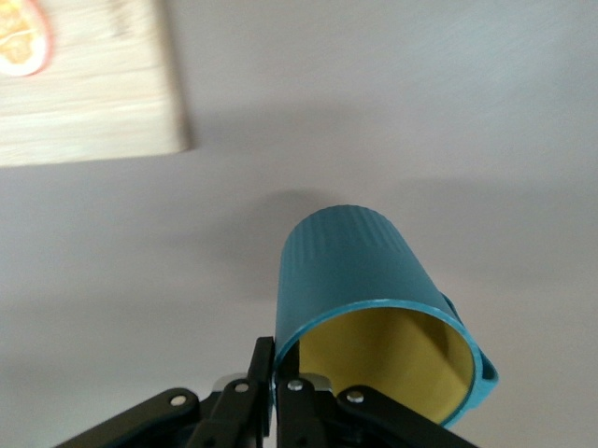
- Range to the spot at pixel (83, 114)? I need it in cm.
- roughly 28.5 centimeters
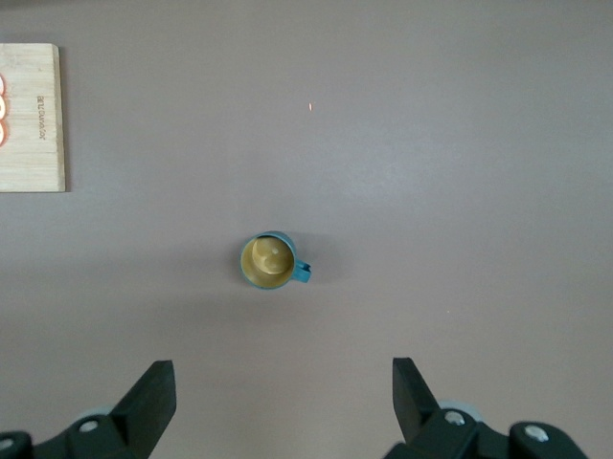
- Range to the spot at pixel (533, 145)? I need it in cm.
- roughly 60.4 centimeters
